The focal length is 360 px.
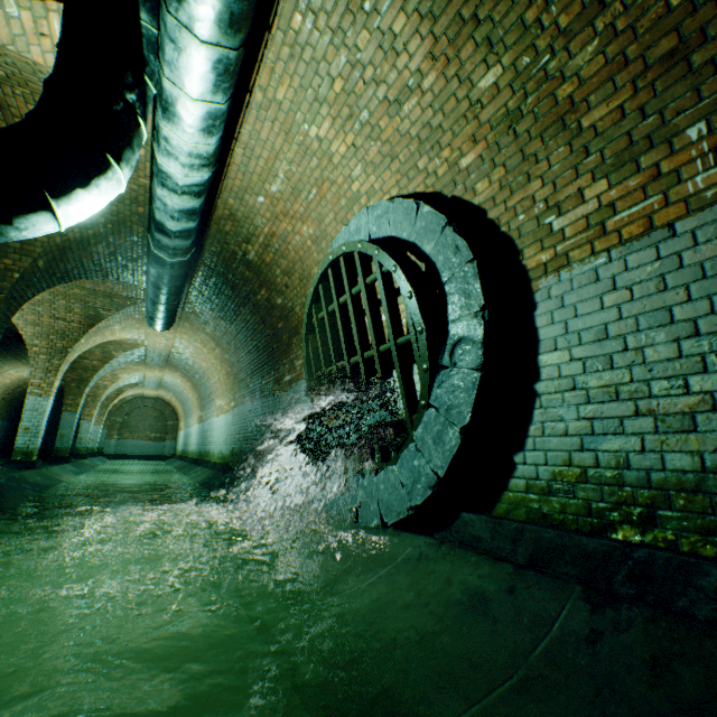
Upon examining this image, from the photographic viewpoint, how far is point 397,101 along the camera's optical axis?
10.9 feet

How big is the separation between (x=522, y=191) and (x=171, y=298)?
6.48 m

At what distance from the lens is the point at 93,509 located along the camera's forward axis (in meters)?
6.49

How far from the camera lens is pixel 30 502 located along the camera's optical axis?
585cm

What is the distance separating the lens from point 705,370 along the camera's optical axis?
1.73 meters

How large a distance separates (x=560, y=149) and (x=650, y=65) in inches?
21.9

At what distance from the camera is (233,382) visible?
11.2 metres

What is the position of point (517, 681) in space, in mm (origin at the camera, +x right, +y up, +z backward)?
(671, -1367, -1517)

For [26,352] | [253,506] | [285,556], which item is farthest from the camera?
[26,352]

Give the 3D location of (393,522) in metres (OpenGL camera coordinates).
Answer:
(0.31, -1.44, -3.16)

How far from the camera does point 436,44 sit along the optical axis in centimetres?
287

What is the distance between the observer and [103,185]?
254 cm

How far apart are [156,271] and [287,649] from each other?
5879 millimetres

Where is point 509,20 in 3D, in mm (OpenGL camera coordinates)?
(1052, 2357, -2502)

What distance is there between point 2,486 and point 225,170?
6.51 m

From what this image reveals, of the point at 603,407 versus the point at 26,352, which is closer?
the point at 603,407

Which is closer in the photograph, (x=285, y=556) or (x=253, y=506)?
(x=285, y=556)

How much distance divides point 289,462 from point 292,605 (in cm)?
403

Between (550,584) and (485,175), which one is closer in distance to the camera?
(550,584)

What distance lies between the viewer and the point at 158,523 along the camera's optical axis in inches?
214

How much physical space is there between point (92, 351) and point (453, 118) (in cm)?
1504

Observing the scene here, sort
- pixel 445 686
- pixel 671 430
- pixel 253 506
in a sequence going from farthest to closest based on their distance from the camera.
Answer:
pixel 253 506 > pixel 671 430 > pixel 445 686

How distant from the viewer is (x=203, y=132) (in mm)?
3297
